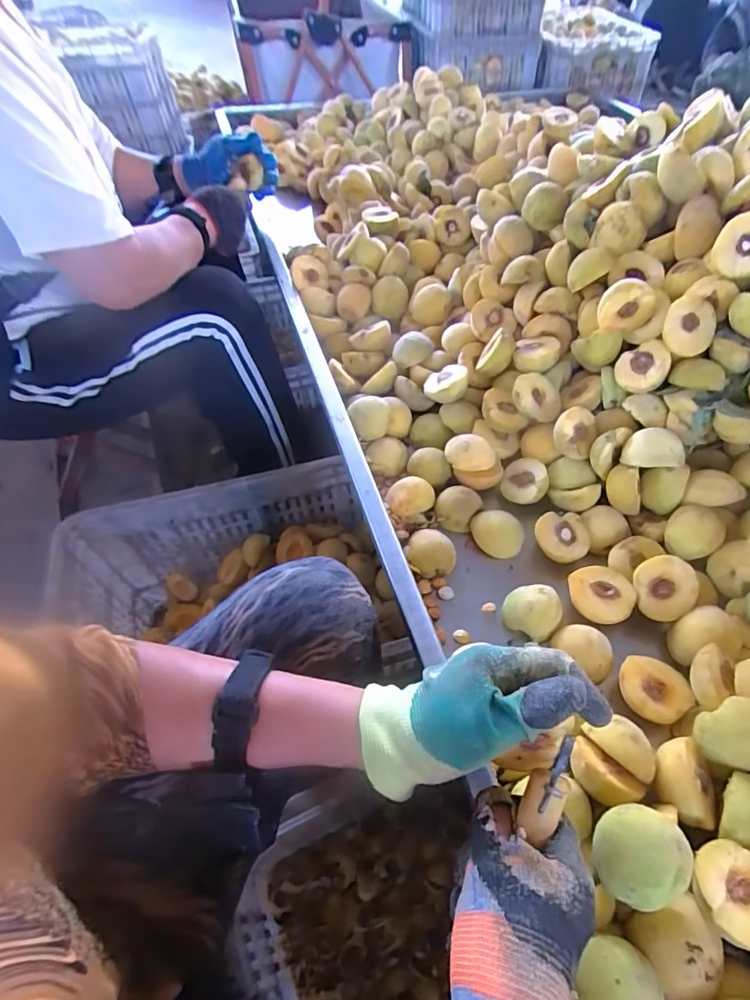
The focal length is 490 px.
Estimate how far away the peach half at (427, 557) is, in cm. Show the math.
Edge pixels: (405, 554), (456, 554)
Real size ~ 5.5 cm
Apparent size = 456 - 405 = 51 px
Depth = focal length * real size / apparent size = 490 * 5.5 / 51 = 52.8 cm
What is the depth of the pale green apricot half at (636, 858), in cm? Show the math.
Edge pixels: (642, 804), (642, 912)
Real size ~ 7.2 cm
Apparent size = 912 - 804 = 108 px
Depth = focal length * real size / apparent size = 490 * 7.2 / 108 = 32.7 cm
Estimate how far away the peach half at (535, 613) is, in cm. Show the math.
Edge pixels: (500, 613), (563, 613)
Real size ~ 6.3 cm
Apparent size = 563 - 500 = 63 px
Depth = focal length * real size / apparent size = 490 * 6.3 / 63 = 49.0 cm
